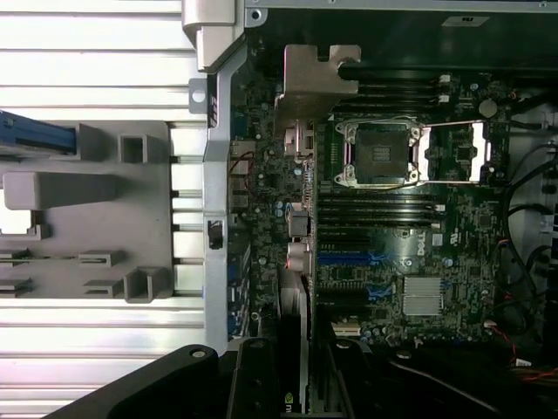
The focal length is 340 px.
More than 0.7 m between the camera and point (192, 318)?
no
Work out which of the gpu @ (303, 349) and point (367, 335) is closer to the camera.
the gpu @ (303, 349)
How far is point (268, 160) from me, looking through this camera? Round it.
0.37 m
